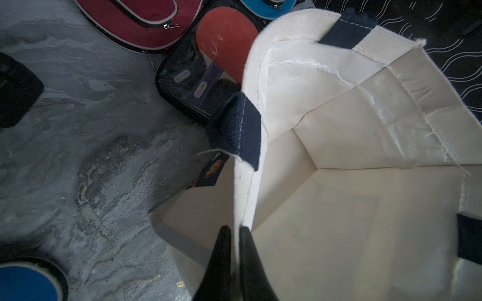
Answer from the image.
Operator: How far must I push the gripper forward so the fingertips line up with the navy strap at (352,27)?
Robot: 10.4 cm
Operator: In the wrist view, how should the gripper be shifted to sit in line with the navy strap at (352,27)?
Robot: right by 9.6 cm and up by 10.6 cm
